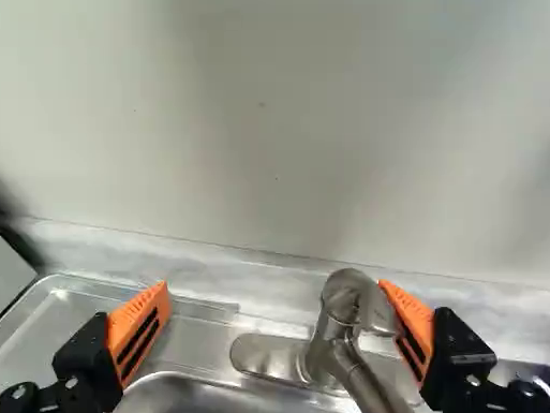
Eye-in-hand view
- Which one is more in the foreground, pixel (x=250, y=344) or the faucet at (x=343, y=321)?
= faucet at (x=343, y=321)
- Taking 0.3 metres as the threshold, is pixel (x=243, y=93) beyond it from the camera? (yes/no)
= no
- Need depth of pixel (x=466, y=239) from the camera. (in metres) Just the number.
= 0.296
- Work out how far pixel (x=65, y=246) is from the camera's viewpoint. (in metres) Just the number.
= 0.404
